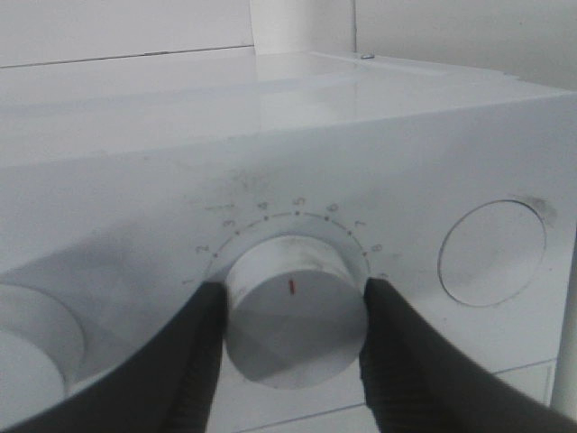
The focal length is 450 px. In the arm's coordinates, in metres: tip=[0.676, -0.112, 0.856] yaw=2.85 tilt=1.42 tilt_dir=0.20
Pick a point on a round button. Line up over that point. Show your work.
Round button: pixel (491, 253)
Spot straight below the gripper: (289, 316)
Gap right in the picture: about -0.010 m, after correcting for the viewing angle (in raw pixels, the point is right of the landing spot)
Gap up in the picture: about 0.000 m
Picture right, in the arm's axes = (cos(yaw), sin(yaw)) = (cos(2.85), sin(2.85)) = (-0.958, 0.287)
Picture up, in the arm's axes = (-sin(yaw), cos(yaw)) = (-0.287, -0.958)
Move = gap right * picture right + gap up * picture up = -0.010 * (-0.958, 0.287) + 0.000 * (-0.287, -0.958) = (0.010, -0.003) m
Target = tip + move = (0.676, -0.112) + (0.010, -0.003) = (0.686, -0.115) m
Length of the move = sqrt(0.010^2 + (-0.003)^2) = 0.010 m
Lined up before moving (within 0.02 m)? 0.010 < 0.02, so yes
